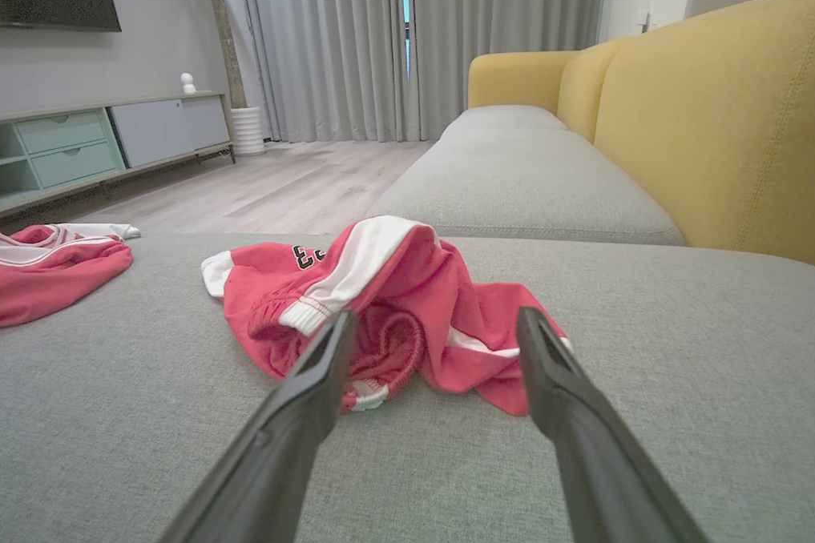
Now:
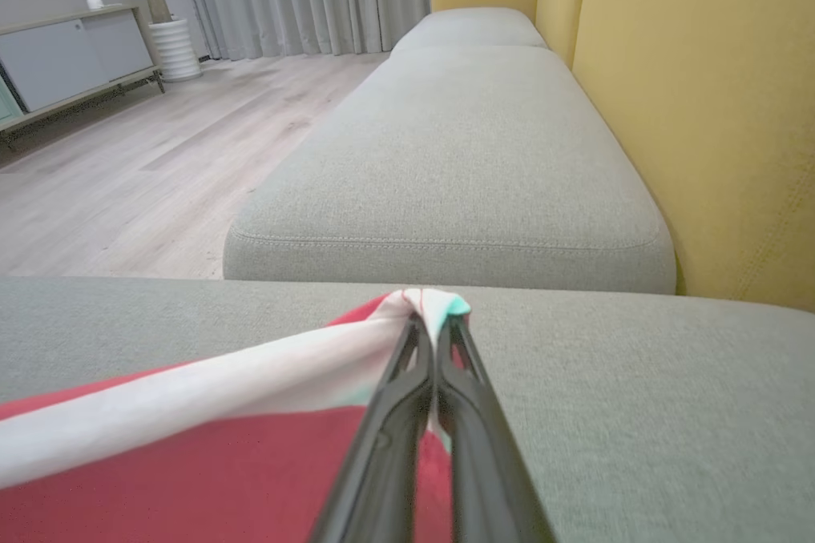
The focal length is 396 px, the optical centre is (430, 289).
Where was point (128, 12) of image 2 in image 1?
[217, 97]
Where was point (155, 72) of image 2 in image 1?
[229, 146]
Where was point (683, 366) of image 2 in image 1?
[691, 256]
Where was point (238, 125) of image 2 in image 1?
[304, 188]
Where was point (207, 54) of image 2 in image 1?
[269, 137]
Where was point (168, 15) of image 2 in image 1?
[245, 103]
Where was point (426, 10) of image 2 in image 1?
[461, 108]
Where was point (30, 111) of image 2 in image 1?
[131, 167]
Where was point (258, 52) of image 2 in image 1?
[313, 137]
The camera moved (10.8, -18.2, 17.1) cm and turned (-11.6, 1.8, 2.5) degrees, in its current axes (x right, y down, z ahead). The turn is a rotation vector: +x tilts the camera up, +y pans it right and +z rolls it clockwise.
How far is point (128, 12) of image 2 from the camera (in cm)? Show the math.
Match in image 1: (217, 97)
Lens distortion: too large to triangulate
Estimated depth: about 217.1 cm
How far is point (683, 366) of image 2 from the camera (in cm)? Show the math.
Match in image 1: (691, 256)
Lens distortion: small
Without the rotation = (691, 256) rotated by (11.6, -1.8, -2.5) degrees = (680, 163)
Disparity in y = 163 - 366 = -203 px
Pixels from centre = 163 - 289 = -126 px
Depth = (focal length * move down - pixels from centre * move ahead) / disparity = (396 * (-18.2) - (-126) * 17.1) / (-203) = (-7207.2 - (-2154.6)) / (-203) = -5052.6 / (-203) = 24.9 cm
